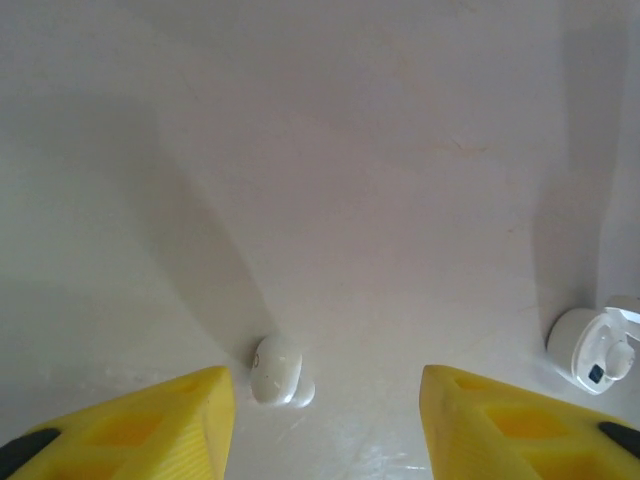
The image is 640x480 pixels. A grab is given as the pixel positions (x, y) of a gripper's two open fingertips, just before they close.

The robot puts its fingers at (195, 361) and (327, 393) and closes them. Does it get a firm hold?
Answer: Yes

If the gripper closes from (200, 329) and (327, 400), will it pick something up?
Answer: Yes

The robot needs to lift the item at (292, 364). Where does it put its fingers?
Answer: [[224, 348], [311, 386]]

